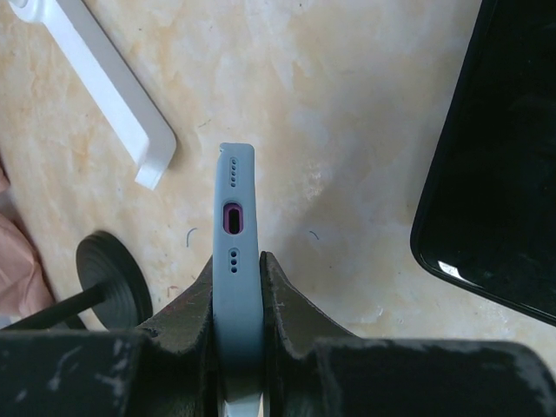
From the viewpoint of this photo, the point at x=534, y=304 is 5 in away.
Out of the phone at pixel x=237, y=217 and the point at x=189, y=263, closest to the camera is the phone at pixel x=237, y=217.
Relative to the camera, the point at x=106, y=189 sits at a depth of 13 in.
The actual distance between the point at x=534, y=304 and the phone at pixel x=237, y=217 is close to 4 in.
